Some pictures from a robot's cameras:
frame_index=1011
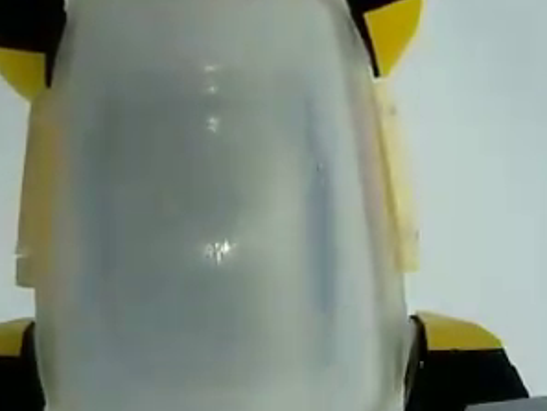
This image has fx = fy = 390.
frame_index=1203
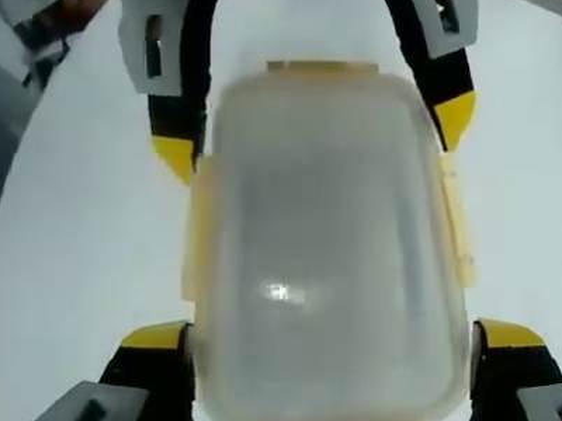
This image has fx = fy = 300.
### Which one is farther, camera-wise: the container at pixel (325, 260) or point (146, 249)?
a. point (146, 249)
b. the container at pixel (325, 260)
a.

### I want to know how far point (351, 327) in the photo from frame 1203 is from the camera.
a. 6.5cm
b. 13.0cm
b.

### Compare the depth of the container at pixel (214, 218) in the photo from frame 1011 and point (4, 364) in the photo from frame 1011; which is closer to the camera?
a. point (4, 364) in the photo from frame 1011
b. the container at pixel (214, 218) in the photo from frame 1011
a.

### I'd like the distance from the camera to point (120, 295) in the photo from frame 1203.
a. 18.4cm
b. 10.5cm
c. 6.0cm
a.

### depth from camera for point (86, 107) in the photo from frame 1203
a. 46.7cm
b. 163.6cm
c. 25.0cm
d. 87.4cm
c.

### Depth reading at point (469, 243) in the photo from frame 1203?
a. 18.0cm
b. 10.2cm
a.

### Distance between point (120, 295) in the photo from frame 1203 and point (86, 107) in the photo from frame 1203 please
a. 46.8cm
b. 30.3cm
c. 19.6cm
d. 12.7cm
c.

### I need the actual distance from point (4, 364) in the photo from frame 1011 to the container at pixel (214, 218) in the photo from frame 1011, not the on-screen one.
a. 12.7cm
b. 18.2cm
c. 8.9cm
c.

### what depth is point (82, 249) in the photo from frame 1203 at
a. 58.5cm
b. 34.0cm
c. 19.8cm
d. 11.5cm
c.

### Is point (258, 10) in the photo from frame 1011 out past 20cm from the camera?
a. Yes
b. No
b.

